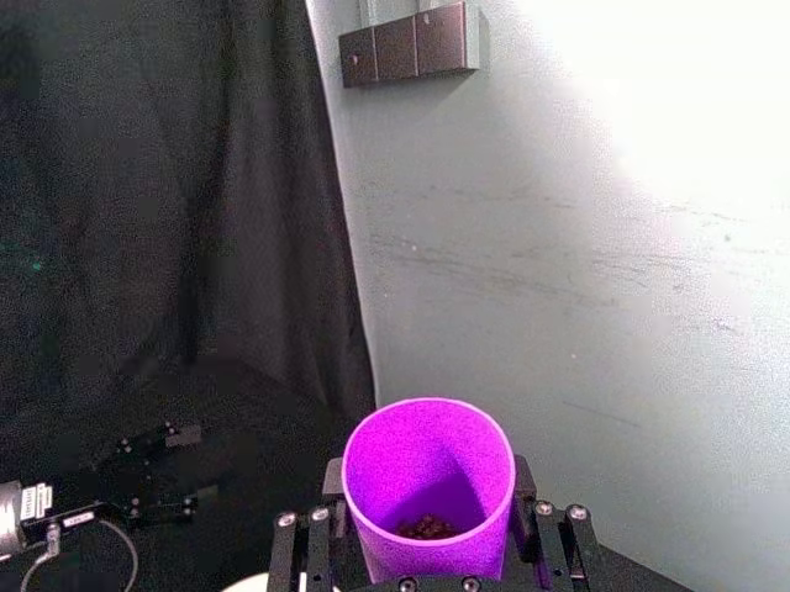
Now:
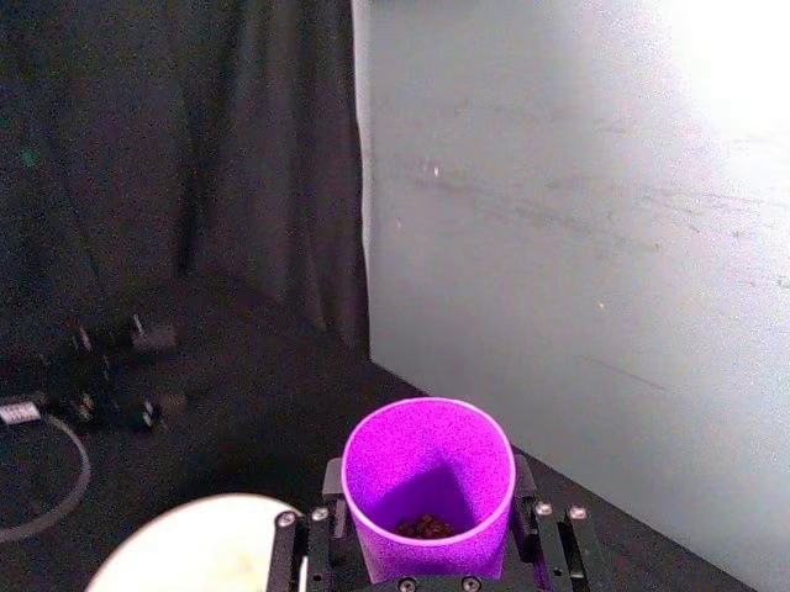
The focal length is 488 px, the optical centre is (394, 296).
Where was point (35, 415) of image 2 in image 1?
[90, 517]
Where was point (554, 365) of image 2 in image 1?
[541, 414]
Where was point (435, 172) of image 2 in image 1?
[413, 248]
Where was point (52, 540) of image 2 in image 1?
out of view
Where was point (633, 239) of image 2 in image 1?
[593, 296]
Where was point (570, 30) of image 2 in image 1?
[515, 126]
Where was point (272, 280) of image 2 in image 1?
[272, 358]
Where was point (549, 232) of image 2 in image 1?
[520, 294]
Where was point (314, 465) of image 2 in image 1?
hidden
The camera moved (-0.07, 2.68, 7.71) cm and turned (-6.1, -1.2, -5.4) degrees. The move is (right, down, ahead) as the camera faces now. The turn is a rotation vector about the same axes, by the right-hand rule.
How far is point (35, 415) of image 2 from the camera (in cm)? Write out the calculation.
Same point in image 1: (90, 517)
Lens distortion: small
Without the rotation = (90, 517) rotated by (6.1, 1.2, 5.4) degrees = (99, 428)
Disparity in x = 99 - 35 = 64 px
Pixels from centre = 99 - 394 = -295 px
Depth = (focal length × move right - pixels from centre × move ahead) / disparity = (488 × (-0.07) - (-295) × 7.71) / 64 = (-34.16 - (-2274.45)) / 64 = 2240.29 / 64 = 35.0 cm
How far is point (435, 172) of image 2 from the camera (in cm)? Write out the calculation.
Same point in image 1: (413, 248)
Lens distortion: small
Without the rotation = (413, 248) rotated by (6.1, 1.2, 5.4) degrees = (431, 197)
Disparity in y = 197 - 172 = 25 px
Pixels from centre = 197 - 296 = -99 px
Depth = (focal length × move down - pixels from centre × move ahead) / disparity = (488 × 2.68 - (-99) × 7.71) / 25 = (1307.84 - (-763.29)) / 25 = 2071.13 / 25 = 82.8 cm
